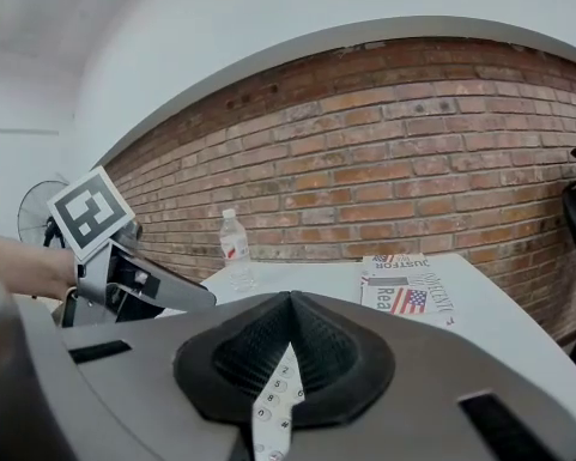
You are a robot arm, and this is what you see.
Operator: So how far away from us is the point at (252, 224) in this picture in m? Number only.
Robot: 0.684
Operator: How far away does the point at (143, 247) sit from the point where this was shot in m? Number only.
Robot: 1.056
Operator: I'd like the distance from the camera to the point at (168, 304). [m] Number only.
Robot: 0.160
